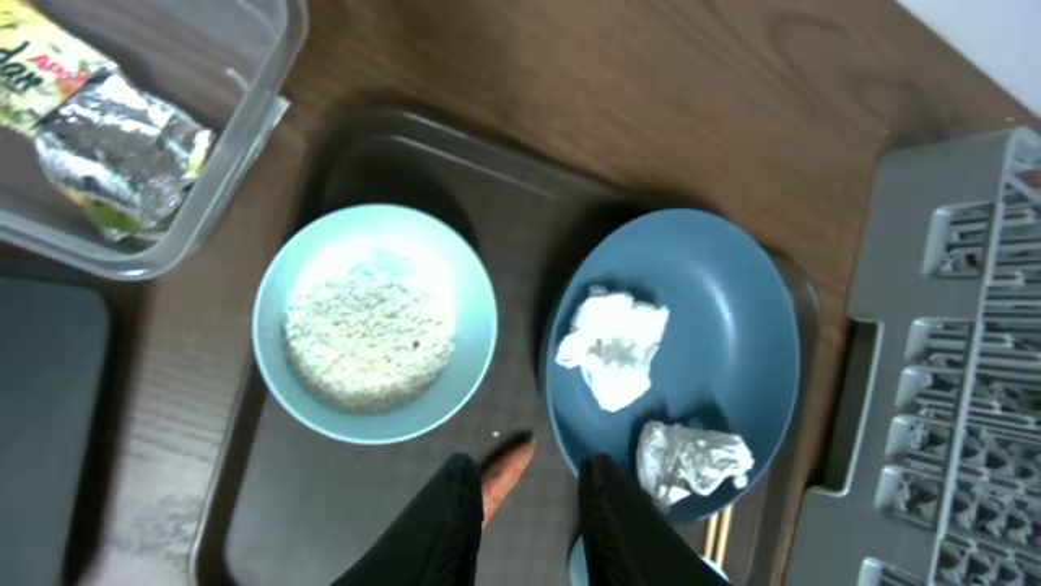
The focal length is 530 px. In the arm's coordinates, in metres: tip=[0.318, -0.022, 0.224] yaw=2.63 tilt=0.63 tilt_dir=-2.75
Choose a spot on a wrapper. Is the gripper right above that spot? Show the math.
Wrapper: pixel (104, 106)
Spot straight below the gripper: (362, 363)
Offset right in the image ≈ -0.121 m
Offset up in the image ≈ 0.125 m
Image right, in the arm's axes = (cos(yaw), sin(yaw)) = (cos(2.63), sin(2.63)) = (-0.872, 0.490)
Image up, in the arm's axes = (-sin(yaw), cos(yaw)) = (-0.490, -0.872)
Move = offset right × image right + offset up × image up = -0.121 × (-0.872, 0.490) + 0.125 × (-0.490, -0.872) = (0.044, -0.168) m
Goal = tip + move = (0.318, -0.022) + (0.044, -0.168) = (0.362, -0.190) m
Length of the move = √(0.044² + (-0.168)²) = 0.174 m
Lined up (within 0.02 m)? 0.174 ≥ 0.02, so no
